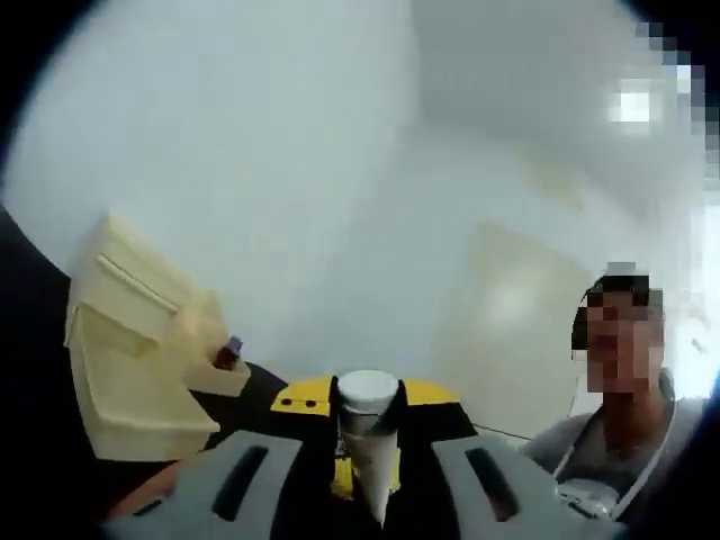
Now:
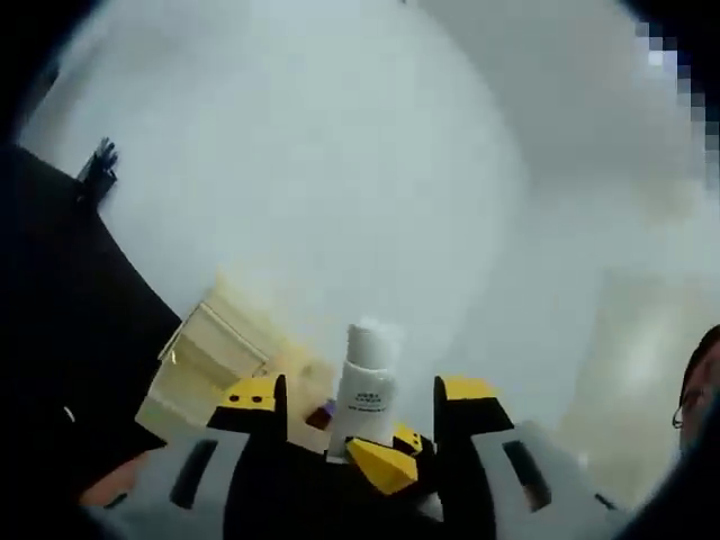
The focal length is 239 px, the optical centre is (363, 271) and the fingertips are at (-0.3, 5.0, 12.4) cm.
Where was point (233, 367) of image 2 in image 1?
[144, 326]
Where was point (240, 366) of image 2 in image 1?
[152, 323]
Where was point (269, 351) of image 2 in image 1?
[178, 297]
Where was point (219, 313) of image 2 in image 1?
[124, 267]
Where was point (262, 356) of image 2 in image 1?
[172, 304]
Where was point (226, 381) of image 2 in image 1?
[141, 344]
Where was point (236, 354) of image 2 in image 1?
[146, 309]
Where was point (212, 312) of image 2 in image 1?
[115, 267]
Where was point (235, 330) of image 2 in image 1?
[142, 283]
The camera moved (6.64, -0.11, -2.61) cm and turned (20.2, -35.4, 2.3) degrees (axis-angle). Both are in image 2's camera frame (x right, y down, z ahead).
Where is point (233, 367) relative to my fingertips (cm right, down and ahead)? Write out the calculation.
Match in image 1: (144, 326)
Lens distortion: too large to triangulate
Depth by eye ~ 28.0 cm
Right of the camera ~ -18.4 cm
Down from the camera ~ 13.5 cm
From the fingertips = (right, down, depth) - fingertips = (-18.4, 13.5, 28.0) - (-0.3, 5.0, 12.4) = (-18.1, 8.5, 15.6) cm
Between the fingers? no
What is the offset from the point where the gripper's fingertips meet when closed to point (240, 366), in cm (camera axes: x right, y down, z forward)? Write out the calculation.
Match in image 1: (152, 323)
Lens distortion: too large to triangulate
Depth by eye ~ 28.5 cm
Right of the camera ~ -17.5 cm
Down from the camera ~ 13.4 cm
From the fingertips = (right, down, depth) - fingertips = (-17.5, 13.4, 28.5) - (-0.3, 5.0, 12.4) = (-17.2, 8.4, 16.1) cm
Between the fingers? no
